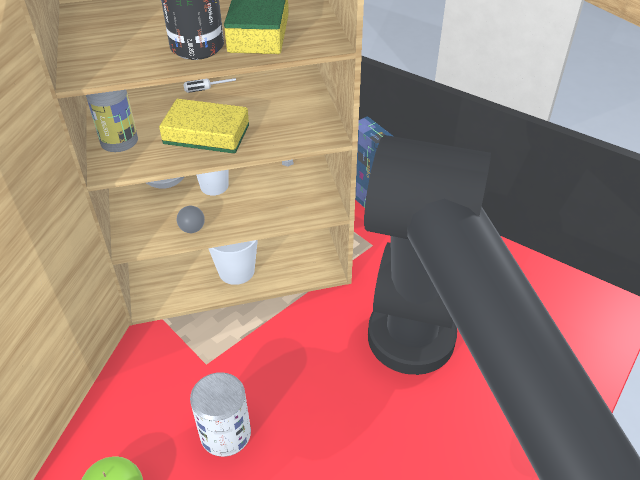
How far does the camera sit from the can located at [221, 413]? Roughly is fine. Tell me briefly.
In this image, the depth of the can located at [221, 413] is roughly 90 cm.
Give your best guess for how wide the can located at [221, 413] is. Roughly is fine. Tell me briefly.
Edge to edge, the can located at [221, 413] spans 7 cm.
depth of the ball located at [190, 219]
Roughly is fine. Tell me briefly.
In camera coordinates, the ball located at [190, 219] has a depth of 104 cm.
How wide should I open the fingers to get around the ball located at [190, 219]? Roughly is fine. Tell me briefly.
To fit around the ball located at [190, 219], the fingers should spread 4 cm.
